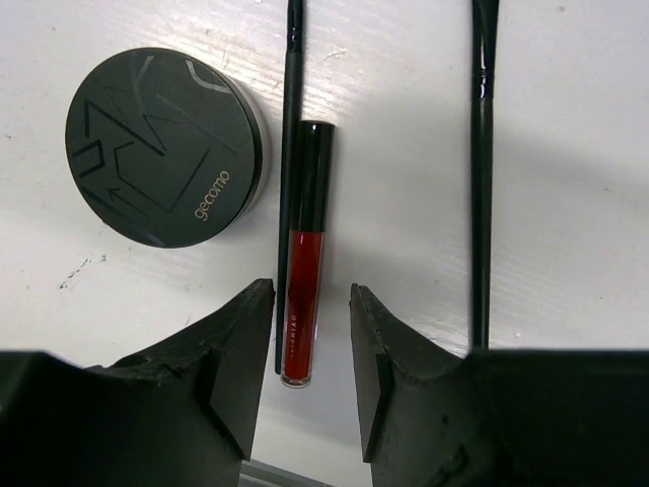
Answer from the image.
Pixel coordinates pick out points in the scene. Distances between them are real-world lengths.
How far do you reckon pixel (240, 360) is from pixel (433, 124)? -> 10.3 centimetres
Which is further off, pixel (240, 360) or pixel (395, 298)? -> Pixel (395, 298)
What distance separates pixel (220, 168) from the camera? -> 12.5 centimetres
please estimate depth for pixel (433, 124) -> 14.2 centimetres
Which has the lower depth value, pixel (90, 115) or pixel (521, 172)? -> Pixel (90, 115)
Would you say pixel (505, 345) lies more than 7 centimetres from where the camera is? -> Yes
